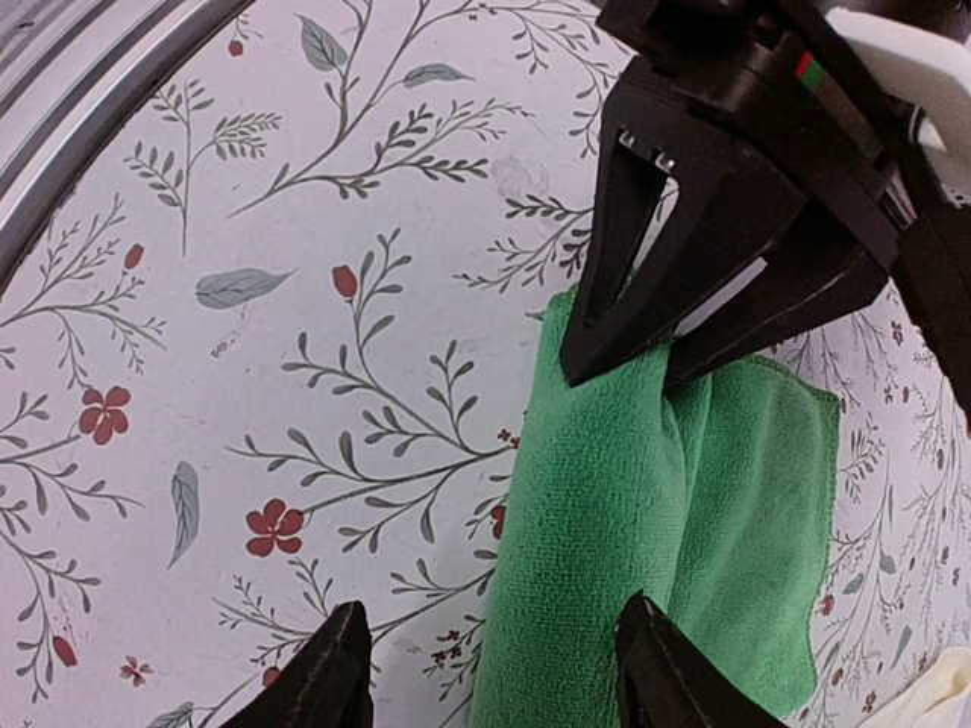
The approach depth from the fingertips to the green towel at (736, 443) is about 8cm.
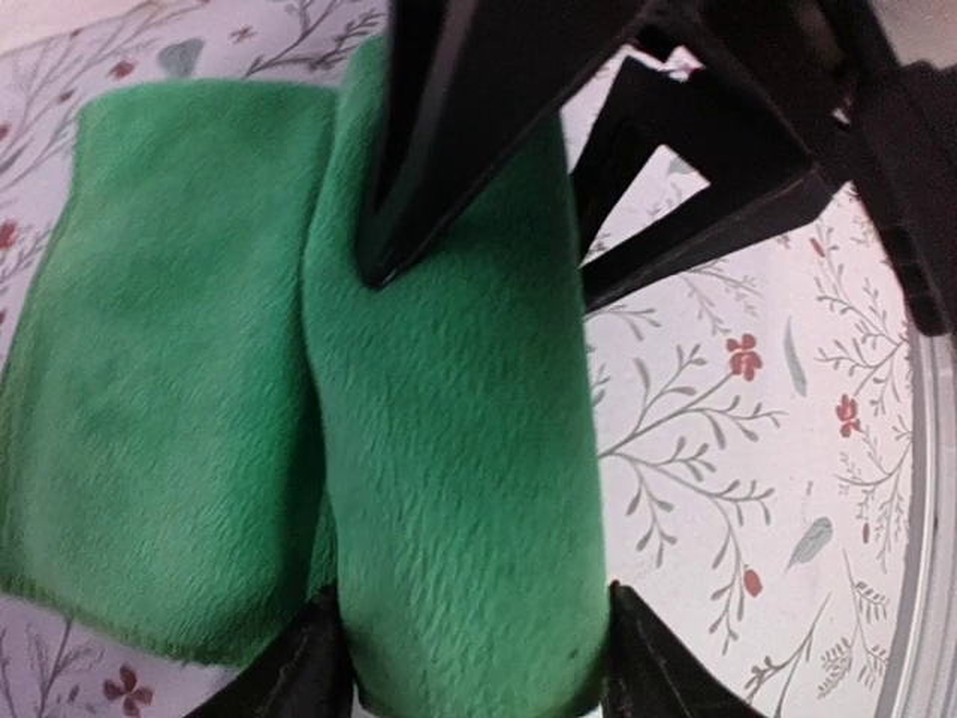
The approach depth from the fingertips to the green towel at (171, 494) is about 1cm.
